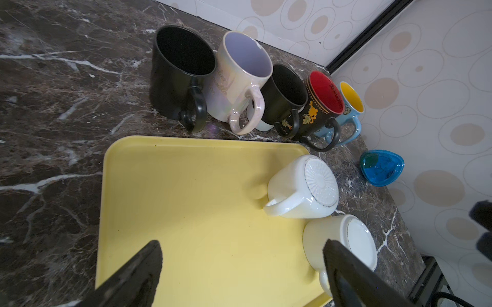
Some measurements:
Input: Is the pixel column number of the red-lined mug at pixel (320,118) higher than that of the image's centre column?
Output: yes
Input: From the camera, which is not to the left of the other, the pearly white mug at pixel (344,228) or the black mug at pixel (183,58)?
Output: the pearly white mug
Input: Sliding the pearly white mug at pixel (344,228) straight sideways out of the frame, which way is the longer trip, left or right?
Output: left
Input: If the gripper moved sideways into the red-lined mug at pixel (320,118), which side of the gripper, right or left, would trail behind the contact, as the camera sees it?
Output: left
